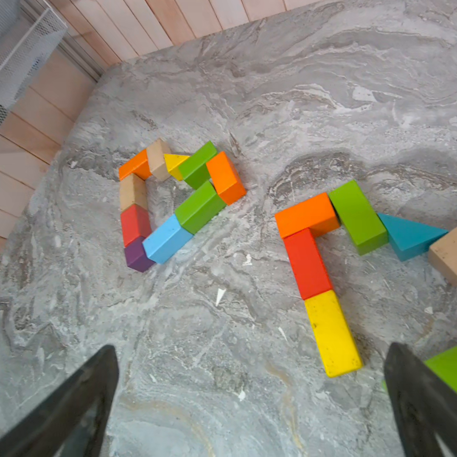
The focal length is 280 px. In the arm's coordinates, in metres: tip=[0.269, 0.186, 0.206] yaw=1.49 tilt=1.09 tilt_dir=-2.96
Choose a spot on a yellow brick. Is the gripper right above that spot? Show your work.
Yellow brick: at (333, 337)
Where the gripper would land: (354, 381)
Gap right in the picture ≈ -0.007 m
Gap up in the picture ≈ 0.029 m
Picture right, in the arm's axes = (cos(yaw), sin(yaw)) = (cos(1.49), sin(1.49)) = (0.081, 0.997)
Picture up, in the arm's axes = (-sin(yaw), cos(yaw)) = (-0.997, 0.081)
Move = gap right × picture right + gap up × picture up = -0.007 × (0.081, 0.997) + 0.029 × (-0.997, 0.081) = (-0.029, -0.005) m
New position = tip + move = (0.269, 0.186) + (-0.029, -0.005) = (0.240, 0.181) m
Length of the move = √((-0.029)² + (-0.005)²) = 0.029 m
Lined up (within 0.02 m)? 0.029 ≥ 0.02, so no
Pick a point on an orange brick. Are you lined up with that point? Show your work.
Orange brick: at (313, 215)
Where the gripper would land: (354, 381)
Gap right in the picture ≈ -0.012 m
Gap up in the picture ≈ 0.135 m
Picture right, in the arm's axes = (cos(yaw), sin(yaw)) = (cos(1.49), sin(1.49)) = (0.081, 0.997)
Picture up, in the arm's axes = (-sin(yaw), cos(yaw)) = (-0.997, 0.081)
Move = gap right × picture right + gap up × picture up = -0.012 × (0.081, 0.997) + 0.135 × (-0.997, 0.081) = (-0.136, -0.001) m
New position = tip + move = (0.269, 0.186) + (-0.136, -0.001) = (0.133, 0.185) m
Length of the move = √((-0.136)² + (-0.001)²) = 0.136 m
Lined up (within 0.02 m)? 0.136 ≥ 0.02, so no
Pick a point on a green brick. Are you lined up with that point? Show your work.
Green brick: at (203, 205)
Where the gripper would land: (354, 381)
Gap right in the picture ≈ -0.149 m
Gap up in the picture ≈ 0.180 m
Picture right, in the arm's axes = (cos(yaw), sin(yaw)) = (cos(1.49), sin(1.49)) = (0.081, 0.997)
Picture up, in the arm's axes = (-sin(yaw), cos(yaw)) = (-0.997, 0.081)
Move = gap right × picture right + gap up × picture up = -0.149 × (0.081, 0.997) + 0.180 × (-0.997, 0.081) = (-0.192, -0.134) m
New position = tip + move = (0.269, 0.186) + (-0.192, -0.134) = (0.077, 0.052) m
Length of the move = √((-0.192)² + (-0.134)²) = 0.234 m
Lined up (within 0.02 m)? 0.234 ≥ 0.02, so no
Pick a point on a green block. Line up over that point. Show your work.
Green block: at (356, 211)
Where the gripper would land: (354, 381)
Gap right in the picture ≈ 0.030 m
Gap up in the picture ≈ 0.130 m
Picture right, in the arm's axes = (cos(yaw), sin(yaw)) = (cos(1.49), sin(1.49)) = (0.081, 0.997)
Picture up, in the arm's axes = (-sin(yaw), cos(yaw)) = (-0.997, 0.081)
Move = gap right × picture right + gap up × picture up = 0.030 × (0.081, 0.997) + 0.130 × (-0.997, 0.081) = (-0.127, 0.040) m
New position = tip + move = (0.269, 0.186) + (-0.127, 0.040) = (0.142, 0.226) m
Length of the move = √((-0.127)² + 0.040²) = 0.133 m
Already lined up (within 0.02 m)? 0.133 ≥ 0.02, so no
